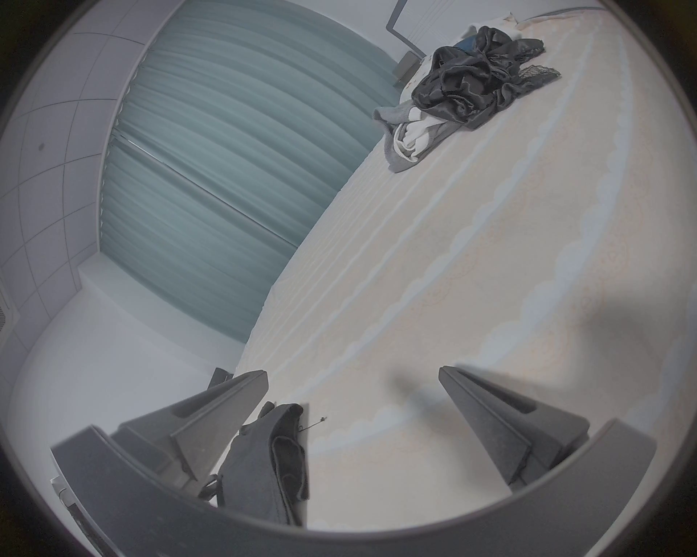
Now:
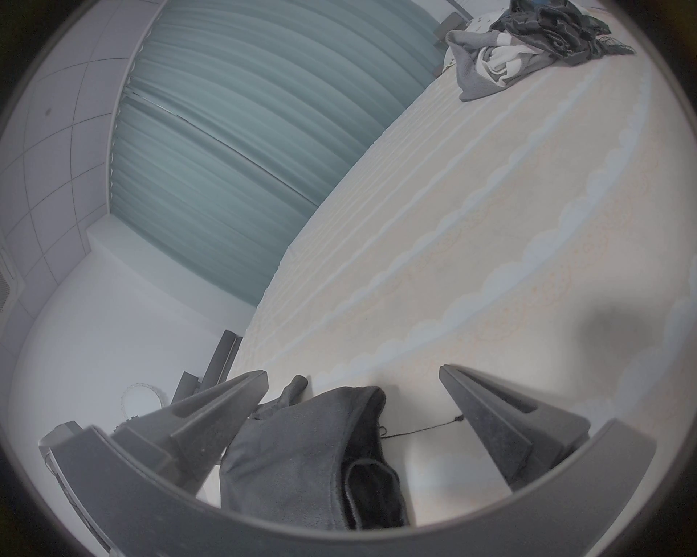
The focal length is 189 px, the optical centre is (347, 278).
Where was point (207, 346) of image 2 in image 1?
[199, 383]
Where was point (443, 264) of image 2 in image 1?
[333, 337]
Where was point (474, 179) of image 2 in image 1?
[362, 274]
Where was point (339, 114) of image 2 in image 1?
[310, 162]
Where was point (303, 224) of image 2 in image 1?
[285, 263]
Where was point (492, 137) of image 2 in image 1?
[384, 231]
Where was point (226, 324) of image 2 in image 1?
[217, 361]
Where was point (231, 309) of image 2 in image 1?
[221, 346]
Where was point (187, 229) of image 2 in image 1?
[175, 270]
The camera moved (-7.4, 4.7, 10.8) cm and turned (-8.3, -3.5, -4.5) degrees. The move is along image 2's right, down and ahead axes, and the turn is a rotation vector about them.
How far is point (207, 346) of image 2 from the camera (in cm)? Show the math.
Same point in image 1: (199, 383)
Lens distortion: too large to triangulate
Depth by eye ≈ 189.1 cm
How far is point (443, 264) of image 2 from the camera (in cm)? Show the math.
Same point in image 1: (333, 337)
Lens distortion: small
Corrected for the turn = (333, 337) rotated by (8.3, 3.5, 4.5) degrees = (341, 307)
Shift in x = 341 - 443 = -102 px
Pixels from centre = 341 - 347 = -6 px
Depth = (focal length × move right - pixels from centre × move ahead) / shift = (189 × (-7.4) - (-6) × 10.8) / (-102) = (-1398.6 - (-64.8)) / (-102) = -1333.8 / (-102) = 13.1 cm
